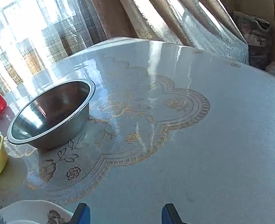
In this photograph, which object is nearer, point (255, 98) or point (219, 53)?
point (255, 98)

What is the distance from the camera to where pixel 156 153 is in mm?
219

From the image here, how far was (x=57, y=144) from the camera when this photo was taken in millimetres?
265

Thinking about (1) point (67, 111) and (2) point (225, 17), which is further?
(2) point (225, 17)

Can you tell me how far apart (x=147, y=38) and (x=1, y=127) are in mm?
835

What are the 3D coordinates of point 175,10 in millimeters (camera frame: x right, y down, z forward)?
(209, -573, 888)

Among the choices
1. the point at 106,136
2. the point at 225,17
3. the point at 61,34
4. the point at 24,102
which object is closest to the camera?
the point at 106,136

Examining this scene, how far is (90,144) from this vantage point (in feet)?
0.850

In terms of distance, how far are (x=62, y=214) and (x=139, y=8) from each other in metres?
0.970

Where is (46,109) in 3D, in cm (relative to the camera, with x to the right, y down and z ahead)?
(-17.6, -1.1, 32.7)

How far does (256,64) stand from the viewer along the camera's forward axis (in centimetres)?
162.9

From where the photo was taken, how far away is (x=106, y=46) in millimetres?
743

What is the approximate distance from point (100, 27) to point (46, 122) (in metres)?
0.884

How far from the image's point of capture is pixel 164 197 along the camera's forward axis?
168mm

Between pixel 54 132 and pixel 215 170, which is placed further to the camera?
pixel 54 132

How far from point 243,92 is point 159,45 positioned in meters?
0.360

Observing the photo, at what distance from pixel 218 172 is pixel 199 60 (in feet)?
1.052

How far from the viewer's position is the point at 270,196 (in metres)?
0.139

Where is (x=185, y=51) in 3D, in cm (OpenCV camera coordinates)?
(13.6, -18.2, 49.9)

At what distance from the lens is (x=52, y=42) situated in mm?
972

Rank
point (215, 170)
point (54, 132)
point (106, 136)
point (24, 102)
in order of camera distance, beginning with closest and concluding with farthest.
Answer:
point (215, 170) < point (54, 132) < point (106, 136) < point (24, 102)

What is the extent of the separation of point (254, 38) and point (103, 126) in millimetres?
1999

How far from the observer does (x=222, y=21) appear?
1.145 metres
